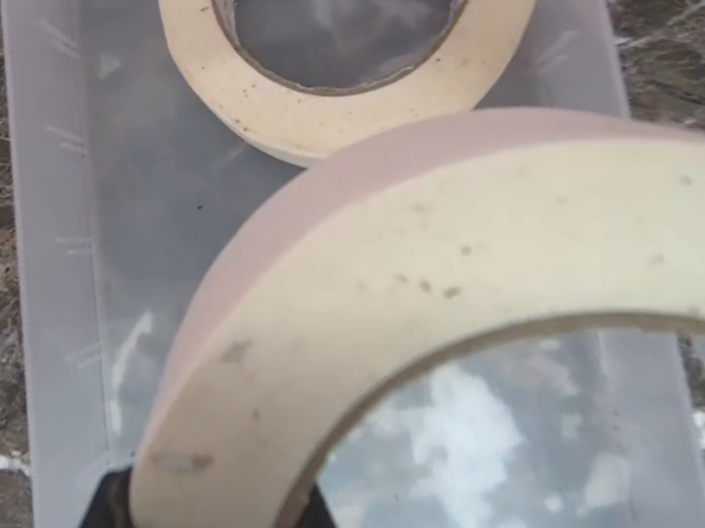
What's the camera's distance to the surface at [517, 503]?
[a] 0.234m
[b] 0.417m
[a]
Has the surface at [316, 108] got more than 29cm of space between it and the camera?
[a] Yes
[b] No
[b]
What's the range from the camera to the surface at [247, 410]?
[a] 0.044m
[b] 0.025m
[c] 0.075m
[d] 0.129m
[c]
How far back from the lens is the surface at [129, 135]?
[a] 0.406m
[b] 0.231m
[b]
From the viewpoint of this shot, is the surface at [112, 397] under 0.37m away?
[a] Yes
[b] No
[a]
